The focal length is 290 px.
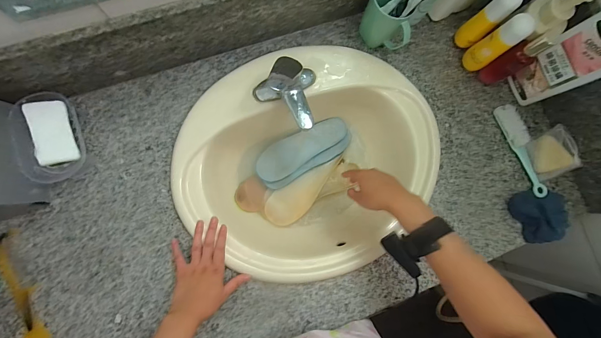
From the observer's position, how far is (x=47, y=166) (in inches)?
19.10

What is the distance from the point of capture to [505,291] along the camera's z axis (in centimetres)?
34.2

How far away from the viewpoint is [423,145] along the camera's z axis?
58.7 cm

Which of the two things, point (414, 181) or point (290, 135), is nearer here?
point (414, 181)

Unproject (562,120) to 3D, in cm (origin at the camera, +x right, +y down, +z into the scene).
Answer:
(55.1, -10.2, 60.2)

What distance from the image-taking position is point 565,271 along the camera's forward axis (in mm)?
719

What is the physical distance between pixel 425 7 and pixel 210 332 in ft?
2.451

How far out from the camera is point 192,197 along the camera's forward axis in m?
0.532

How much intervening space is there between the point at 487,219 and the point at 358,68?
411mm

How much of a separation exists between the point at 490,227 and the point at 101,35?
2.533ft

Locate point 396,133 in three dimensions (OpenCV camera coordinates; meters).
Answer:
(0.208, -0.077, 0.620)

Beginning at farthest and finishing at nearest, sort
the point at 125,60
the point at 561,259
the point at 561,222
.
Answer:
the point at 561,259 > the point at 561,222 > the point at 125,60

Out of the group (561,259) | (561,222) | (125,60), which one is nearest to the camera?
(125,60)

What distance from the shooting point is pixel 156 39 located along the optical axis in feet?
1.553

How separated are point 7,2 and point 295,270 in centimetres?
55.3

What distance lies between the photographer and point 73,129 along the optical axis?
494mm

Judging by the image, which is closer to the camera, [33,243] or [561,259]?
[33,243]

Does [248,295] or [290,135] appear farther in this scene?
[290,135]

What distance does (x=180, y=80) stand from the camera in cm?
56.7

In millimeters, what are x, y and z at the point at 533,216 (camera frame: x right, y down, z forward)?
(478, 98, 589)

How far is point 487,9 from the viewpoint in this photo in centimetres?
52.8

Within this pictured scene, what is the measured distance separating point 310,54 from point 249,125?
0.624ft

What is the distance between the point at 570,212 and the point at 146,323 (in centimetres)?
86.9
